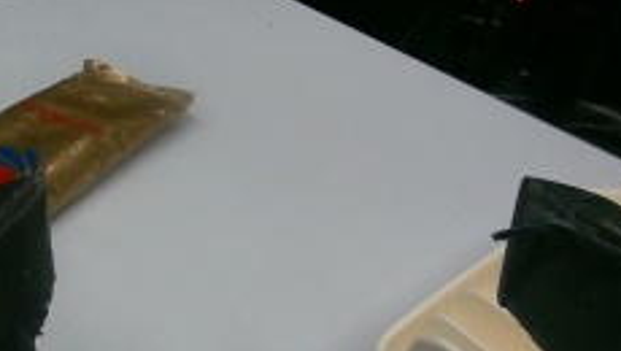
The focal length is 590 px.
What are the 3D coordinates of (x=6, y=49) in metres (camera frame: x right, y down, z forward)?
(-0.256, -0.107, 0.463)

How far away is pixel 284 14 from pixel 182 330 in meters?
0.45

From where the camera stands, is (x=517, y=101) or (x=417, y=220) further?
(x=517, y=101)

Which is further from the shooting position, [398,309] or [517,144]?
[517,144]

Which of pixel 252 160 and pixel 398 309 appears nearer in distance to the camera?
pixel 398 309

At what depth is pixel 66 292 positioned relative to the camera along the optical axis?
27.6 centimetres

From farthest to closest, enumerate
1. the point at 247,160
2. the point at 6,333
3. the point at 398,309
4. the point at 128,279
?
1. the point at 247,160
2. the point at 398,309
3. the point at 128,279
4. the point at 6,333

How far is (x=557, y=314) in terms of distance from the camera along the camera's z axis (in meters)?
0.09

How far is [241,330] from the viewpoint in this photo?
0.28 m

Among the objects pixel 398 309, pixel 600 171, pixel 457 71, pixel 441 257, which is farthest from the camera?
pixel 457 71

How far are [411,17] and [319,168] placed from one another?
56.67 inches

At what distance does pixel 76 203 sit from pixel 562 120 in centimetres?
191.7

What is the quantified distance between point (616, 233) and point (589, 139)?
2.04m

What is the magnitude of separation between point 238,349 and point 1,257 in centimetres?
21.3

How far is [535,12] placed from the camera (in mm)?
2055

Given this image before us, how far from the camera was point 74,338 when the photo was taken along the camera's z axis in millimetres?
255

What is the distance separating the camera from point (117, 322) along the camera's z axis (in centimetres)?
26.9

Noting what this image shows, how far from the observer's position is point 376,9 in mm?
1825

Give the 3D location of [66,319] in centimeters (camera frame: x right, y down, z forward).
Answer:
(-11.6, 6.9, 26.3)

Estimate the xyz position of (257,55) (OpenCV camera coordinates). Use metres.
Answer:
(-0.051, -0.113, 0.551)

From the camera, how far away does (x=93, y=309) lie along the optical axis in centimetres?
27.2

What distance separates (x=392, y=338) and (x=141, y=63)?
0.35m

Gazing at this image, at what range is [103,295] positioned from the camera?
0.28 meters
